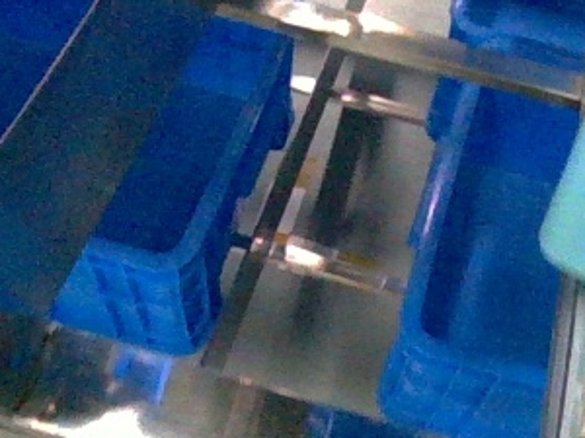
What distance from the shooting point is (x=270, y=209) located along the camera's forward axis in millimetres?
766

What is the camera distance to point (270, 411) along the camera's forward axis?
0.880ft

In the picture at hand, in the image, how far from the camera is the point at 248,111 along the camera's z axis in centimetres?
65.2

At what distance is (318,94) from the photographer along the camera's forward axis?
0.860m

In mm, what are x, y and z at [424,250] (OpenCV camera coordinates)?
(98, 24, 589)

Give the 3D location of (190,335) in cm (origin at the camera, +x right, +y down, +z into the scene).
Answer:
(-8.4, 9.7, 65.2)

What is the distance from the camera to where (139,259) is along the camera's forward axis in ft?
1.878

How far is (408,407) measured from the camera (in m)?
0.624

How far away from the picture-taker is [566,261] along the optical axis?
0.274 metres

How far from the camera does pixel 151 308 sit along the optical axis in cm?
62.6

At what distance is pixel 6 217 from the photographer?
0.268 m

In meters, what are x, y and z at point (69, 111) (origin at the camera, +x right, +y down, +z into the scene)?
(-0.079, -0.037, 0.292)
